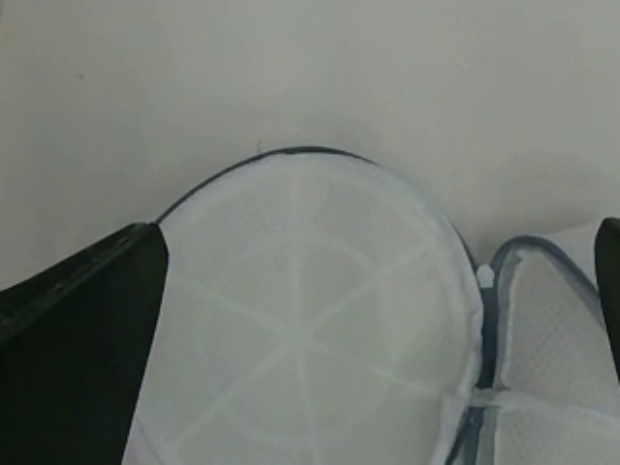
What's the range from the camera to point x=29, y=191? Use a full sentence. Judging by eye, point x=29, y=191 is 32.9 cm from the camera.
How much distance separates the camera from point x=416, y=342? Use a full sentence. The depth of point x=416, y=342 is 34.5 cm.
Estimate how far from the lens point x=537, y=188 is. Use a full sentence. The range from the camera to point x=537, y=188 is 37.2 cm.
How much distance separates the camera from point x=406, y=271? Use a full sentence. The distance between the lens and point x=406, y=271 is 35.0 cm.
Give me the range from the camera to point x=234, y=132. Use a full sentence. The range from the camera to point x=234, y=132 is 35.0 cm.
